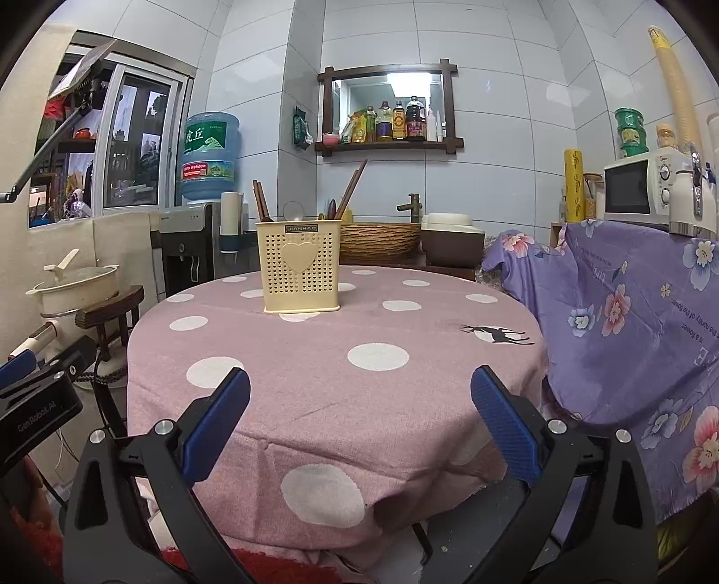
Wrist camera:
The estimated depth of point [239, 89] from the camera is one hundred one centimetres.
Between point [318, 334] and point [437, 324], the distance is eighteen centimetres.
The camera depth at point [437, 324] is forty-one centimetres.
Depth comparison of point [531, 225] and point [267, 371]: the farther is point [531, 225].
Point [318, 334] appears at a camera distance of thirty-eight centimetres.
Measured from the camera, the farther of point [512, 275] and point [289, 484] is point [512, 275].
